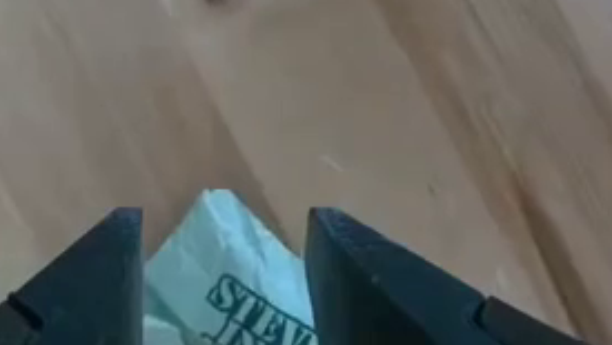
> Straight-line distance, point (537, 110) to point (586, 34) (centimetres)? Reply in plain English.
A string stretched from point (537, 110) to point (586, 34) would measure 1.4 cm.
> How far off is point (584, 181) from whoever took this picture (centimetres)? Reply in plain English.
The scene depth at point (584, 181) is 13.1 cm.
> How much distance separates the camera from point (54, 241) (centimetres)? Reply in plain English.
The depth of point (54, 241) is 13.3 cm.
> How far is point (584, 181) located from point (601, 290) (centimetres)? Reply in plain English.
Point (584, 181) and point (601, 290) sit about 1.9 cm from each other.
